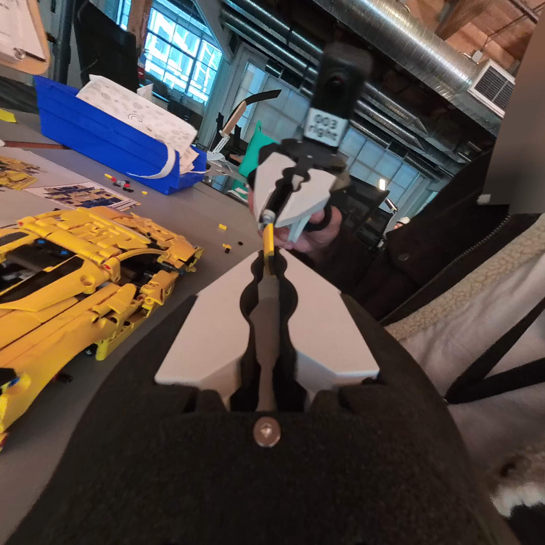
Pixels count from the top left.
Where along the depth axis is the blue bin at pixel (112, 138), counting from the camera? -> about 0.465 m
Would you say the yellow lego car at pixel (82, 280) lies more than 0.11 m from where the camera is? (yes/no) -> yes
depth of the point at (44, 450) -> about 0.124 m
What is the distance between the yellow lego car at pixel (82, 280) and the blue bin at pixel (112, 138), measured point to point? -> about 0.458 m
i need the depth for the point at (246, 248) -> about 0.493 m
